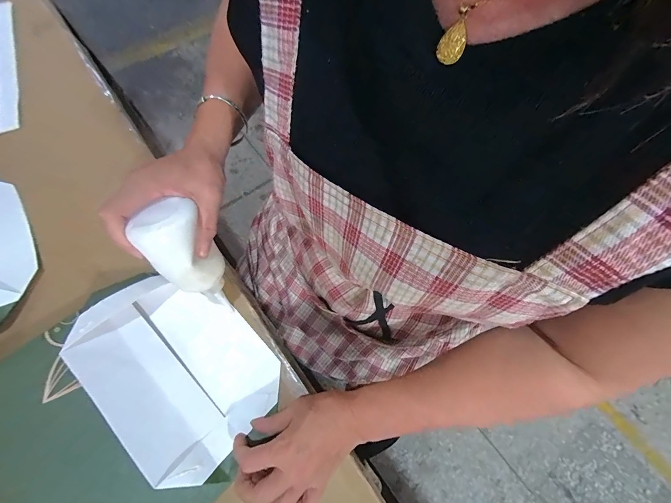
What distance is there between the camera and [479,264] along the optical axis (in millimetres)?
154

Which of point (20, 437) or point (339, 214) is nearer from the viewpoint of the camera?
point (339, 214)

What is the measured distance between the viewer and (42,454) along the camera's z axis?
0.366 m

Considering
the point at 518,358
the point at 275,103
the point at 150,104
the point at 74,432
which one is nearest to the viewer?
the point at 275,103

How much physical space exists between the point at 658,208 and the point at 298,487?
0.347 m

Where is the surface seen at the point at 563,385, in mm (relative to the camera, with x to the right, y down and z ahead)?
(193, 114, 242)

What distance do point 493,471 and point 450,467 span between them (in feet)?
0.450

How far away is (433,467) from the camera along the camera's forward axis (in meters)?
0.913

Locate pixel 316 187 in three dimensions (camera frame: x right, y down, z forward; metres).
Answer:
(-0.013, -0.045, 0.199)

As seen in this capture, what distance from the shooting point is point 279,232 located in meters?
0.434

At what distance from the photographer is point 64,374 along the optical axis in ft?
1.042

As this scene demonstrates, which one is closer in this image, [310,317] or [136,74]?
[310,317]

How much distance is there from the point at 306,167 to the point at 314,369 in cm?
45.4

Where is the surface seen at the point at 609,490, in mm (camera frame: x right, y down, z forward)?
(865, 755, 902)

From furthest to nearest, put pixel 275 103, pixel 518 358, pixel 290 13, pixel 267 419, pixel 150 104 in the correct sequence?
pixel 150 104
pixel 267 419
pixel 518 358
pixel 275 103
pixel 290 13

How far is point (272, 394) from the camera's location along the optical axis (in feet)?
1.131

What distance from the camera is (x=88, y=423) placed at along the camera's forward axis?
0.407 metres

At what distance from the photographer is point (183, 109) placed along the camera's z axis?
52.31 inches

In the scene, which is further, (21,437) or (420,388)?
(21,437)

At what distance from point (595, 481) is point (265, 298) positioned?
122.5 cm

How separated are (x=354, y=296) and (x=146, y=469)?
0.873 feet

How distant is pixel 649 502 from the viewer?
0.911 m

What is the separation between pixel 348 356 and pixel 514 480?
893 millimetres
